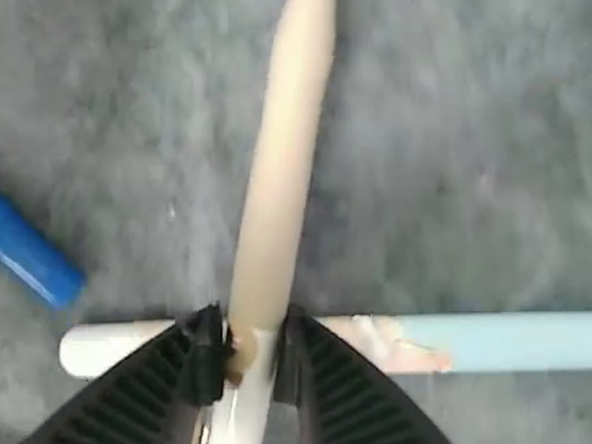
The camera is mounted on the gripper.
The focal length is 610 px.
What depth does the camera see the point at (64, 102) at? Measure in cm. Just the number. 12.1
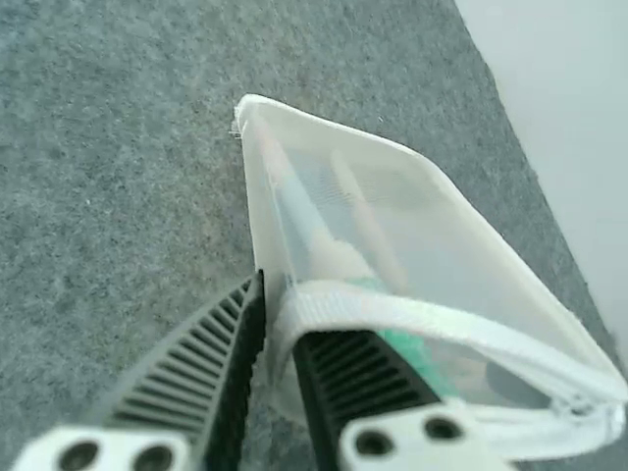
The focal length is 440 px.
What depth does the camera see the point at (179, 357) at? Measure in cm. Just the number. 9.7
